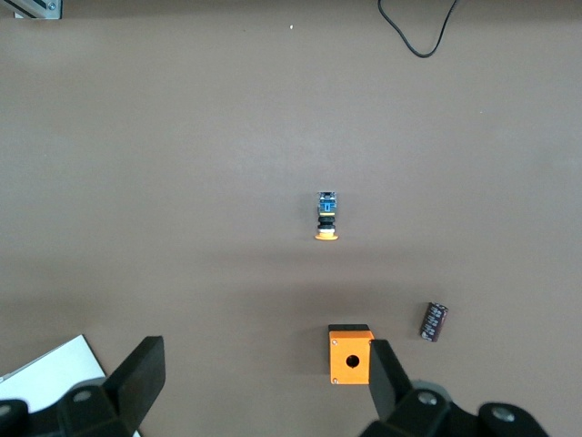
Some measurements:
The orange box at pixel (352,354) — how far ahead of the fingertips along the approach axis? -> Roughly 385 mm.
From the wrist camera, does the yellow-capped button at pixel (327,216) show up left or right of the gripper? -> Easy: right.
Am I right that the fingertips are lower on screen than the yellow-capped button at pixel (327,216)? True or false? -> True.
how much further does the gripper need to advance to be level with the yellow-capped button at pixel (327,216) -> 425 mm along the approach axis.
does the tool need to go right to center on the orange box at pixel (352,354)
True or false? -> True.
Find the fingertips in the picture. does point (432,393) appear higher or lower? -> Point (432,393) is lower in the picture.
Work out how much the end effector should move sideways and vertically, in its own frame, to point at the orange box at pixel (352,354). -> Move 110 mm right and 205 mm down.
